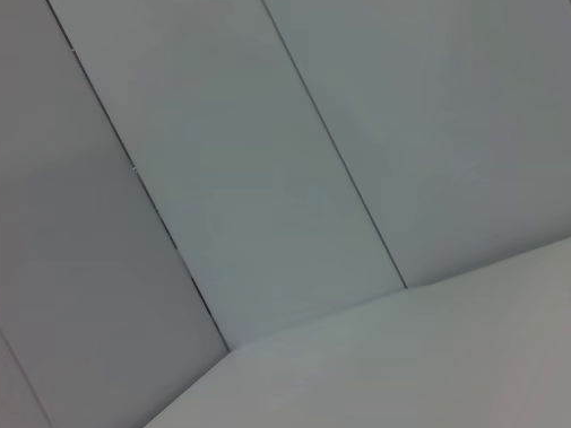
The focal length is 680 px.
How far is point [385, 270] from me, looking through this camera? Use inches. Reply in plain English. In camera coordinates, point [385, 270] has a depth of 44.8 in.
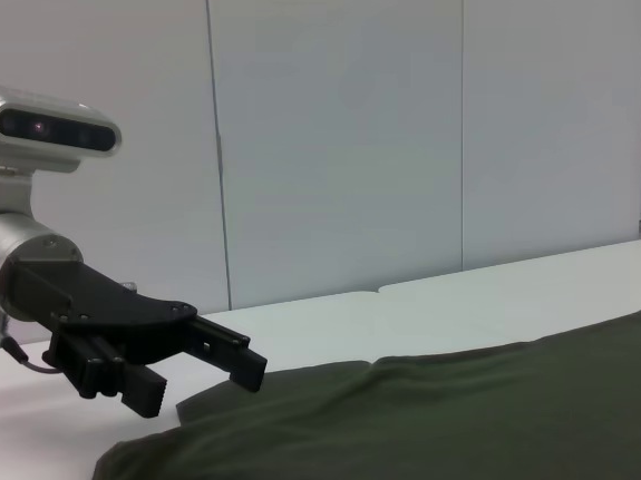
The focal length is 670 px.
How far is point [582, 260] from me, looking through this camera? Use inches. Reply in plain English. In camera coordinates, point [582, 260] has a depth of 43.2 in.
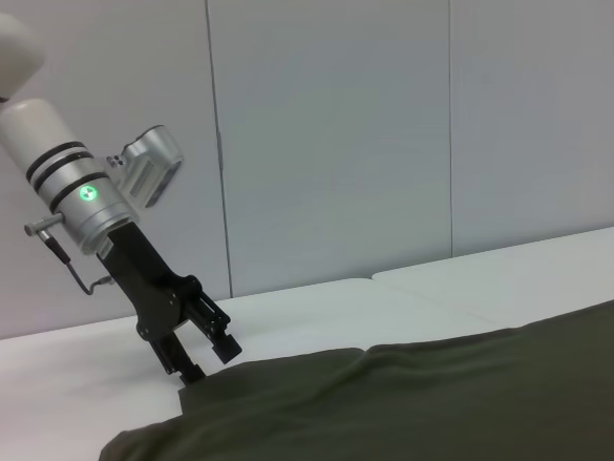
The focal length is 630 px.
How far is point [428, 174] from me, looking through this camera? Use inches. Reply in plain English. In camera coordinates, point [428, 174] has a depth of 40.2 in.
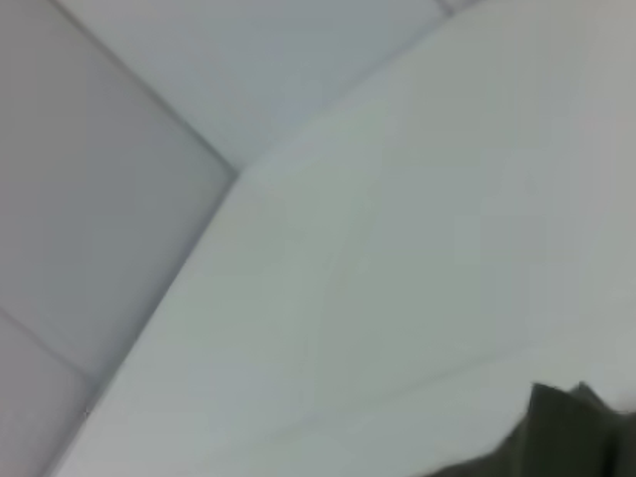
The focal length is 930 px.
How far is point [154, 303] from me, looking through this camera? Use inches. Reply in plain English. In camera coordinates, point [154, 303] has a depth of 45.6 in.
